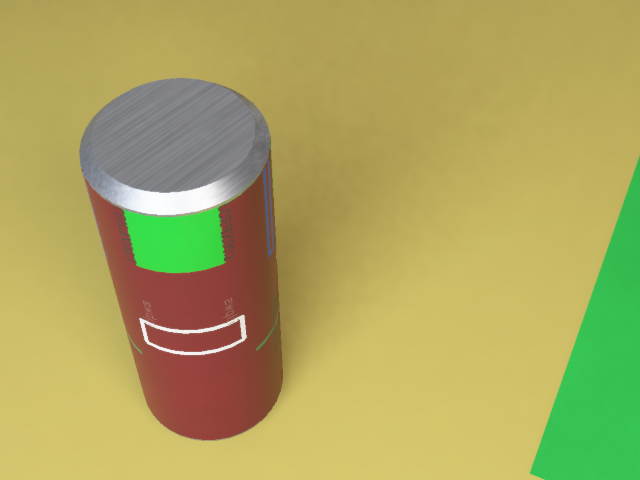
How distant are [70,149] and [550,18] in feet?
0.848

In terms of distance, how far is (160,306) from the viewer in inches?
11.17

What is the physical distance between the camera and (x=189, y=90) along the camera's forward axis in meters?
0.275

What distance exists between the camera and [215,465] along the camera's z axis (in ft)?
1.135

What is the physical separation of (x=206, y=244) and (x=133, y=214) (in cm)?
2.2

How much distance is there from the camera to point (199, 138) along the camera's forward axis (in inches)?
10.32

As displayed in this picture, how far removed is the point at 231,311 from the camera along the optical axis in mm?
291

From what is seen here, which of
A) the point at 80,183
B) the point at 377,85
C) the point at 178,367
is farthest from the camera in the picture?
the point at 377,85

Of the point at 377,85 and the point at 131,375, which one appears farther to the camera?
the point at 377,85

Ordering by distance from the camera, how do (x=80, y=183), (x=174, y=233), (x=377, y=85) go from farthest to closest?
(x=377, y=85) > (x=80, y=183) > (x=174, y=233)

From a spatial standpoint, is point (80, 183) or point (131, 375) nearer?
point (131, 375)

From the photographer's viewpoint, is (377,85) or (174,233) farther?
(377,85)

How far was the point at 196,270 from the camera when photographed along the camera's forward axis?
270 millimetres

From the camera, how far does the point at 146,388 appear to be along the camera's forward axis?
1.109ft

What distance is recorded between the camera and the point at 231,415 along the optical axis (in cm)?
33.6

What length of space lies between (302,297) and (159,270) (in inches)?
5.14

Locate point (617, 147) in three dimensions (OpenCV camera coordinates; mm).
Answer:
(139, -43, 449)

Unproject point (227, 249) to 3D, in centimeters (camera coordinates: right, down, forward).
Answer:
(-2.6, 0.3, 26.8)

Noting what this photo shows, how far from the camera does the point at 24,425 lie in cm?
35.6

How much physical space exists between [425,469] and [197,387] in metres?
0.090

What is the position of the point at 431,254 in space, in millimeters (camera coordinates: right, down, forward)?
(48, 6, 408)

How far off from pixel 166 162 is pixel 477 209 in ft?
0.660

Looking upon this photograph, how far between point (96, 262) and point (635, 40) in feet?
0.976
